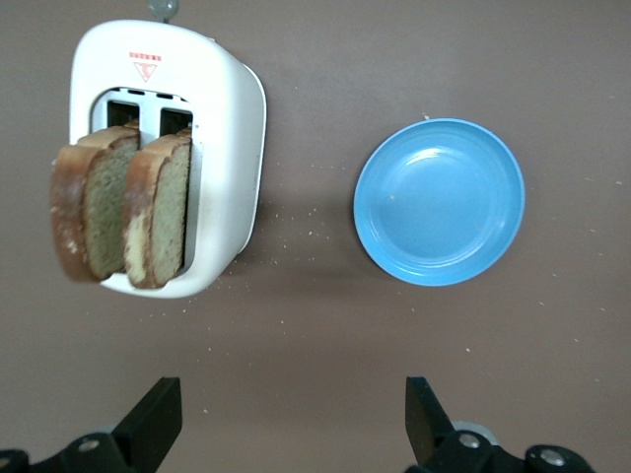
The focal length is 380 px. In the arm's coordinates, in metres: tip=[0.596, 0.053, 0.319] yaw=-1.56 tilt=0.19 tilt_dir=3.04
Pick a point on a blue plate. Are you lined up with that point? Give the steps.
Blue plate: pixel (439, 203)
Spot straight below the gripper: (315, 220)
Gap right in the picture ~ 0.150 m
Gap up in the picture ~ 0.019 m
Picture right, in the arm's axes = (cos(yaw), sin(yaw)) = (cos(-1.56), sin(-1.56)) = (0.011, -1.000)
Picture up, in the arm's axes = (-sin(yaw), cos(yaw)) = (1.000, 0.011)
Move = gap right * picture right + gap up * picture up = 0.150 * (0.011, -1.000) + 0.019 * (1.000, 0.011) = (0.021, -0.150) m
Target = tip + move = (0.596, 0.053) + (0.021, -0.150) = (0.617, -0.097) m
Distance to move = sqrt(0.021**2 + (-0.150)**2) = 0.151 m
Lined up (within 0.02 m)? 0.151 >= 0.02, so no
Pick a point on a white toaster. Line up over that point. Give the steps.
White toaster: pixel (233, 129)
Spot straight below the gripper: (315, 220)
Gap right in the picture ~ -0.060 m
Gap up in the picture ~ 0.108 m
Picture right, in the arm's axes = (cos(yaw), sin(yaw)) = (cos(-1.56), sin(-1.56)) = (0.011, -1.000)
Picture up, in the arm's axes = (-sin(yaw), cos(yaw)) = (1.000, 0.011)
Move = gap right * picture right + gap up * picture up = -0.060 * (0.011, -1.000) + 0.108 * (1.000, 0.011) = (0.107, 0.061) m
Target = tip + move = (0.596, 0.053) + (0.107, 0.061) = (0.703, 0.114) m
Distance to move = sqrt(0.107**2 + 0.061**2) = 0.123 m
Lined up before the move (within 0.02 m)? 0.123 >= 0.02, so no
